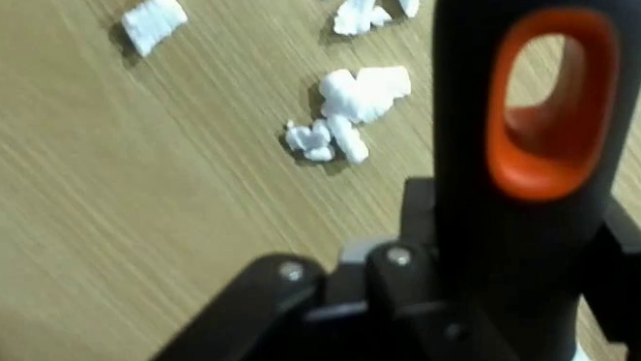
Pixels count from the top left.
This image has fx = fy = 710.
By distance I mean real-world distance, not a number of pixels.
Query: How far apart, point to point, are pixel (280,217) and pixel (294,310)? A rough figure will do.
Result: The 3D distance between pixel (280,217) and pixel (294,310) comes to 31 cm.
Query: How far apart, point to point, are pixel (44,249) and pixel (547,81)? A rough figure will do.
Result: The 3D distance between pixel (44,249) and pixel (547,81) comes to 31 cm.
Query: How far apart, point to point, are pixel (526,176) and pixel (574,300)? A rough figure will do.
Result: The 3D distance between pixel (526,176) and pixel (574,300) comes to 4 cm.
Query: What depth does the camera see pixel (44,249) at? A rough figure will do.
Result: The estimated depth of pixel (44,249) from the camera is 43 cm.
